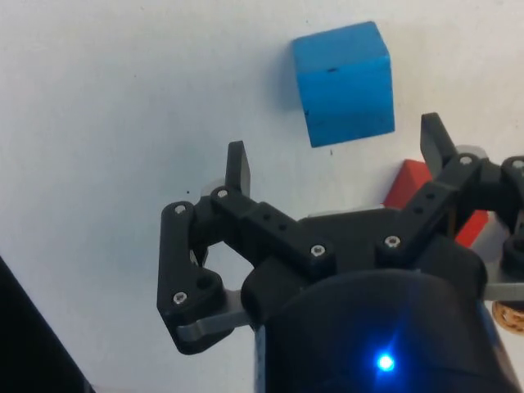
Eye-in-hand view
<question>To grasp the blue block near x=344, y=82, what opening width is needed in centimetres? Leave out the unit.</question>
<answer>5.0</answer>
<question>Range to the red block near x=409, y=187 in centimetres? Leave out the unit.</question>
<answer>34.7</answer>
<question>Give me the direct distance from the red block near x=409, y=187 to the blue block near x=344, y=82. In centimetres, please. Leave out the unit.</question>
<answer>11.0</answer>
